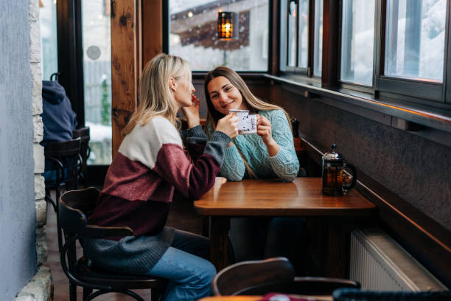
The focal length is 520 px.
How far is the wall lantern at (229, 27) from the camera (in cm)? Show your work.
Edge pixels: (227, 11), (227, 40)
Physical size ≈ 33.0 cm
Size in the image = 40 − 11 = 29 px
Distance = focal length × physical size ÷ size in the image = 520 × 33.0 ÷ 29 = 591.7 cm
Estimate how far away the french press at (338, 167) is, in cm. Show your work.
Edge pixels: (335, 144), (335, 196)
Physical size ≈ 21.2 cm
Size in the image = 196 − 144 = 52 px
Distance = focal length × physical size ÷ size in the image = 520 × 21.2 ÷ 52 = 212.0 cm
